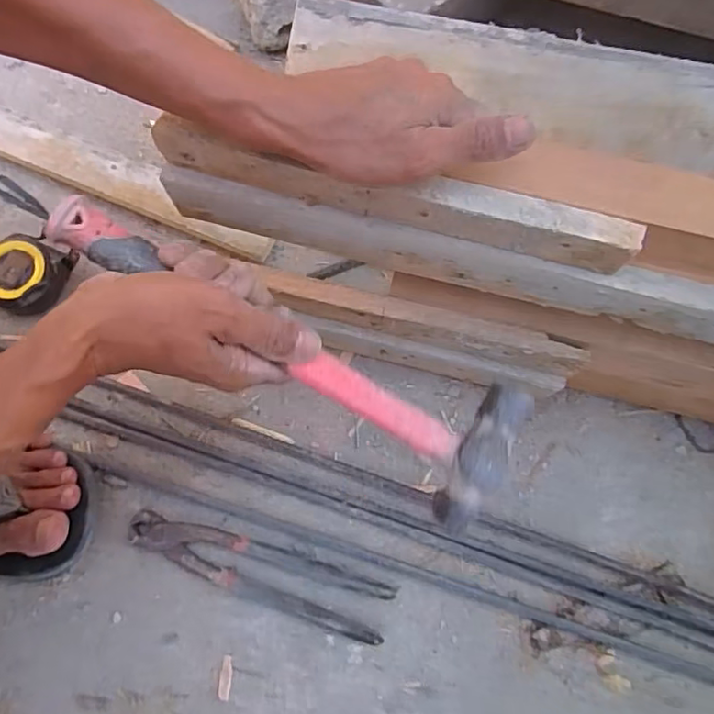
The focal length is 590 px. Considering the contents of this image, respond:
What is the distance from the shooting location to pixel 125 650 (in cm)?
49.5

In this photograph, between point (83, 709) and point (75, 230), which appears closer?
point (75, 230)

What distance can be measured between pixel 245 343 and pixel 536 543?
329 millimetres

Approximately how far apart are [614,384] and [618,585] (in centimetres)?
16.5

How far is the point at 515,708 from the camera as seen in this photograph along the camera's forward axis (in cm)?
49.9

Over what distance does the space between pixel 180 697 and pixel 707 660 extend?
0.417 metres

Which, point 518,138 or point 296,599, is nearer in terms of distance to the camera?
point 518,138

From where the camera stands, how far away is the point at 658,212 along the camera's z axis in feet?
1.145

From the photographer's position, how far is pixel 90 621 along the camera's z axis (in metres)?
0.500

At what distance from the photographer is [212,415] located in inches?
21.38

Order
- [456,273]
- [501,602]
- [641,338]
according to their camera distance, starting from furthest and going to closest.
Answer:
[501,602] > [641,338] > [456,273]

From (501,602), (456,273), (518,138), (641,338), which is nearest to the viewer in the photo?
(518,138)

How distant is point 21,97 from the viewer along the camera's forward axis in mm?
613

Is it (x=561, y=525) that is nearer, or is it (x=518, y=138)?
(x=518, y=138)

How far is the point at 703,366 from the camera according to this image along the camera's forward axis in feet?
1.536

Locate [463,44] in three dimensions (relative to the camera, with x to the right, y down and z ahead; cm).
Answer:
(10.0, -29.3, 53.1)

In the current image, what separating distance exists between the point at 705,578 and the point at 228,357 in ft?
1.487

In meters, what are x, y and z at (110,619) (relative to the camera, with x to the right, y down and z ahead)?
(-0.203, 0.213, 0.499)

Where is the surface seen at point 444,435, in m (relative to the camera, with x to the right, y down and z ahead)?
(0.052, 0.046, 0.369)

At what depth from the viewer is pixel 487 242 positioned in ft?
1.214

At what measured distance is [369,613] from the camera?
1.674ft

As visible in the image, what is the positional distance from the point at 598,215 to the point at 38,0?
0.319 metres

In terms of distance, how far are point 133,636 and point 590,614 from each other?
14.63 inches
